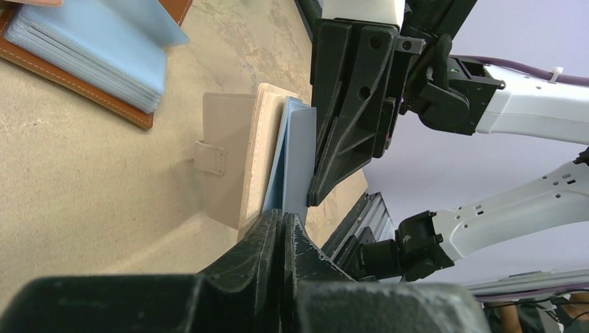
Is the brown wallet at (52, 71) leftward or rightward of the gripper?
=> left
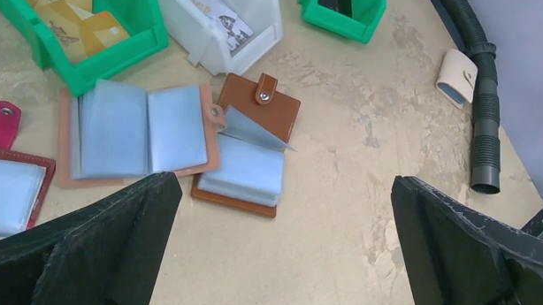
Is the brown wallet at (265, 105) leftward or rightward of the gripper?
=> left
